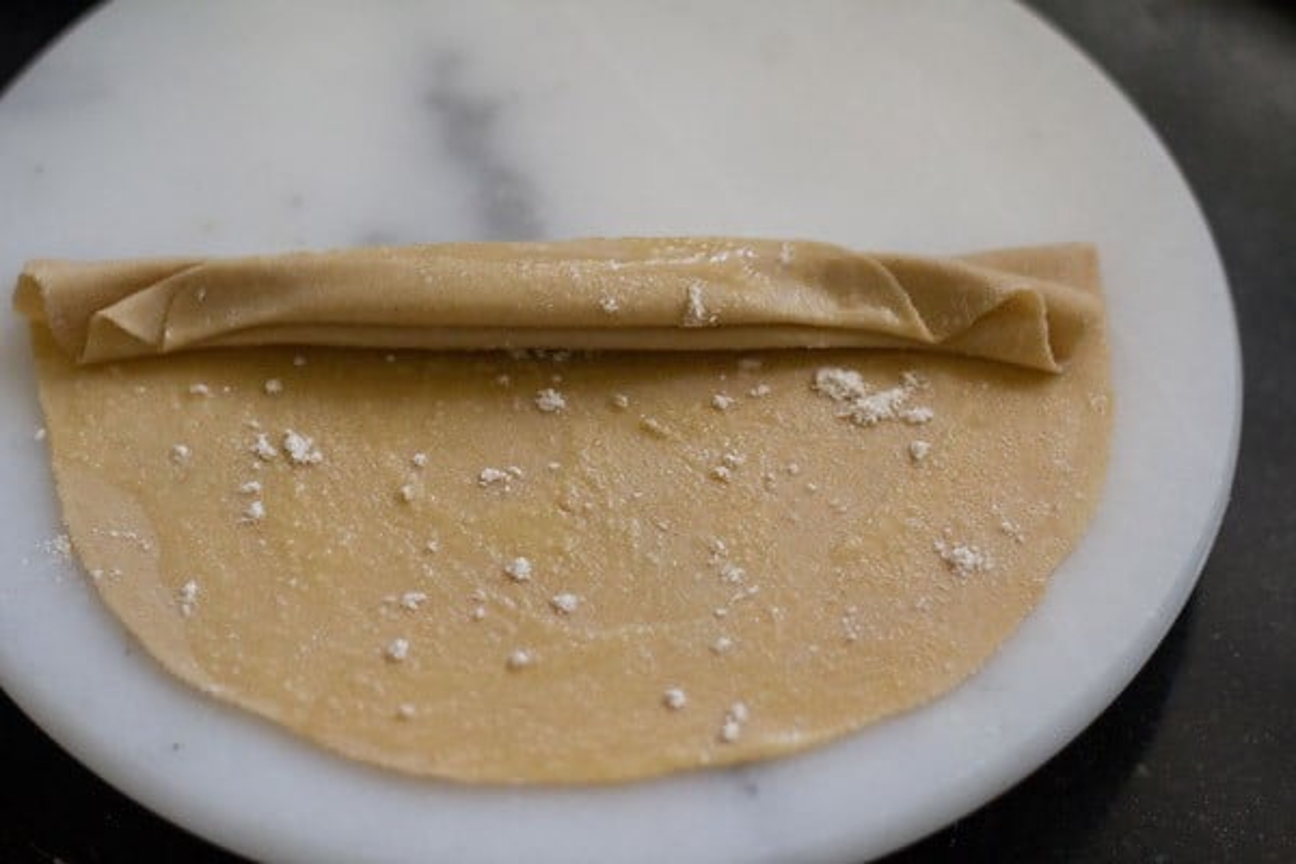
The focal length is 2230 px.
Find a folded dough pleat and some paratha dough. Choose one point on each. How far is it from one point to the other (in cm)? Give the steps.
Folded dough pleat: pixel (569, 299), depth: about 43.3 cm
Paratha dough: pixel (577, 532), depth: about 42.1 cm
Offset across the image: about 4.5 cm
Depth offset = 43.3 - 42.1 = 1.2 cm
Straight-line distance = sqrt(offset across the image^2 + depth offset^2) = sqrt(4.5^2 + 1.2^2) = 4.7 cm
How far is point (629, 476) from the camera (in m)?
0.428
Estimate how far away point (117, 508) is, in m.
0.422
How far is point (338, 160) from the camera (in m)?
0.481
